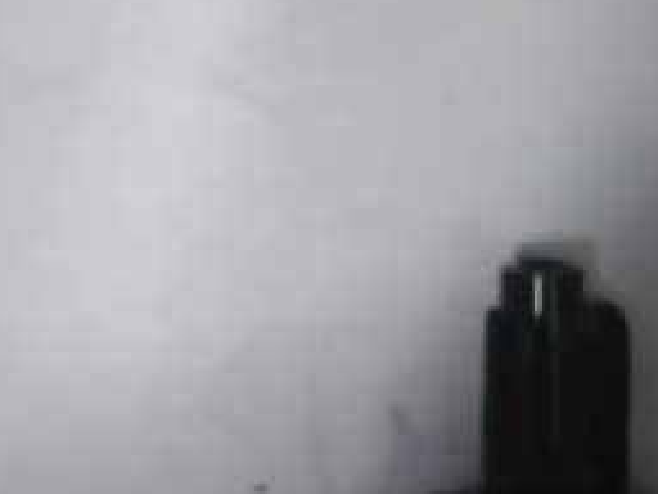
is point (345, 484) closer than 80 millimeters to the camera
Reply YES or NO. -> NO
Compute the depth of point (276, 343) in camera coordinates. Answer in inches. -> The depth is 5.0 inches.
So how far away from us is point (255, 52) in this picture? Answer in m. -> The depth is 0.122 meters.
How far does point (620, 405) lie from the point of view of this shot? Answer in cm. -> Looks like 11.9 centimeters.
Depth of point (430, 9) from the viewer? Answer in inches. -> Maybe 4.7 inches.
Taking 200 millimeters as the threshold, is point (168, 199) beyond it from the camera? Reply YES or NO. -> NO
